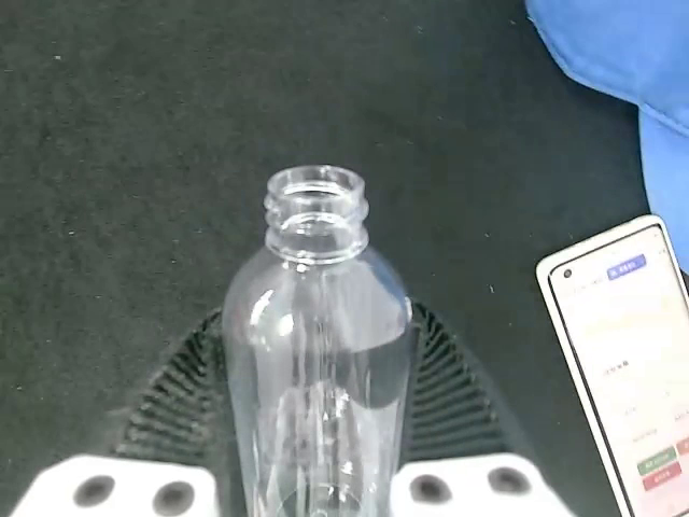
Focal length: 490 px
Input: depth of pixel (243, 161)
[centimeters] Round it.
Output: 23 cm
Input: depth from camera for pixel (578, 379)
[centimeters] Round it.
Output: 25 cm
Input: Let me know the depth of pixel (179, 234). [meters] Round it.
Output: 0.23 m
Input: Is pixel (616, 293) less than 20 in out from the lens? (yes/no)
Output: Yes
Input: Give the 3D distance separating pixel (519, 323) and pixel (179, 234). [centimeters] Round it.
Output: 17 cm
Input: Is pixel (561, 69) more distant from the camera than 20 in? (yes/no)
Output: No
